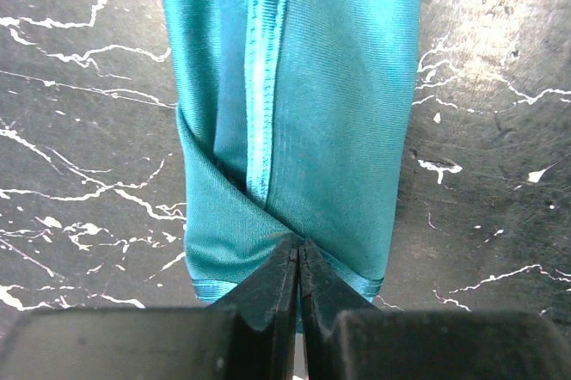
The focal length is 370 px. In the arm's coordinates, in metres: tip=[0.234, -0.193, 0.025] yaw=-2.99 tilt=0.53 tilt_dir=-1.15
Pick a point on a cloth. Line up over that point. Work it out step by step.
Cloth: at (293, 57)
Spot straight below the gripper: (302, 227)
Gap right in the image ≈ 0.000 m
Gap up in the image ≈ 0.069 m
Image right, in the arm's axes = (cos(yaw), sin(yaw)) = (cos(-2.99), sin(-2.99)) = (-0.989, -0.151)
Image up, in the arm's axes = (-sin(yaw), cos(yaw)) = (0.151, -0.989)
Move = gap right * image right + gap up * image up = 0.000 * (-0.989, -0.151) + 0.069 * (0.151, -0.989) = (0.010, -0.068) m
Goal = tip + move = (0.234, -0.193) + (0.010, -0.068) = (0.244, -0.261) m
Length of the move = sqrt(0.010^2 + (-0.068)^2) = 0.069 m
Already lined up (within 0.02 m)? 0.069 >= 0.02, so no
